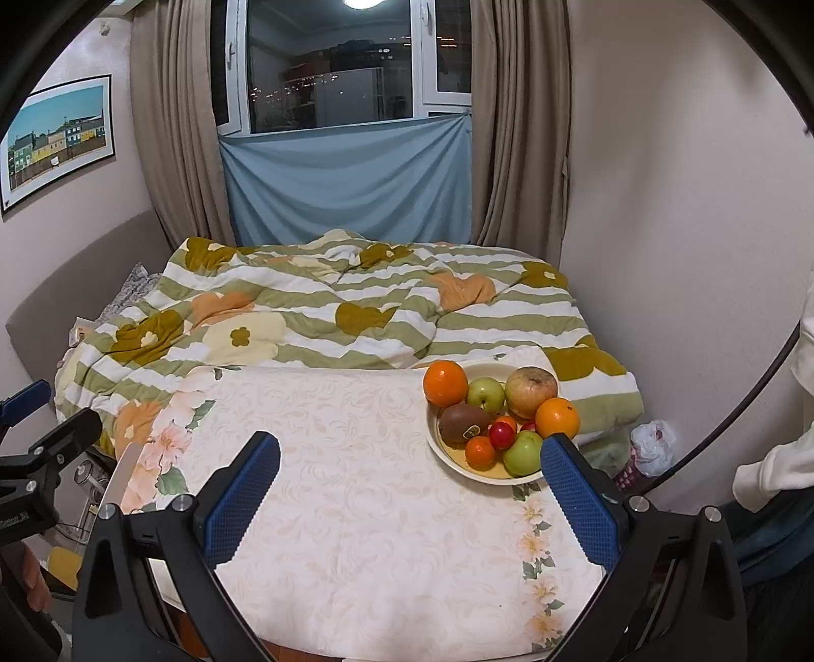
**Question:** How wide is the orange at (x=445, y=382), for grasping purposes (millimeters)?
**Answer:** 56

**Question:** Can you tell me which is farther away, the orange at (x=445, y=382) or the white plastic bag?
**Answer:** white plastic bag

